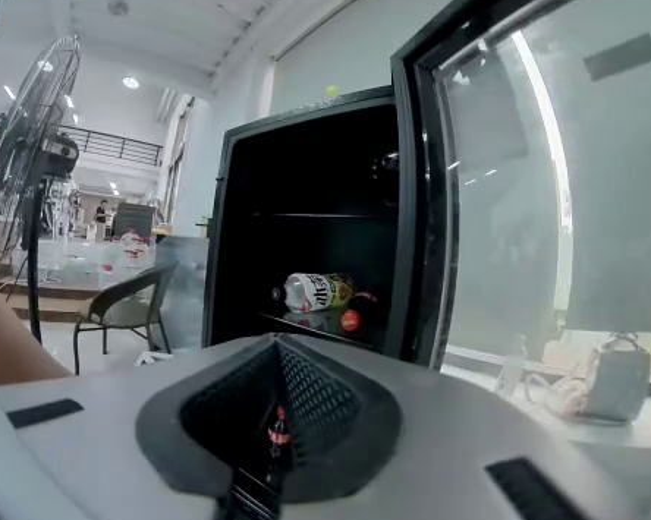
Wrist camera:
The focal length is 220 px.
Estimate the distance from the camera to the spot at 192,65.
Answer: 181 centimetres.
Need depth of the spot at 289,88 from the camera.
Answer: 147 centimetres.
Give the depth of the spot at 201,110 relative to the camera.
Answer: 244 centimetres.
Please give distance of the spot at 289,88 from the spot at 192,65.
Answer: 174 centimetres.
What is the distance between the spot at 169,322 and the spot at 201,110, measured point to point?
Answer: 298 centimetres.
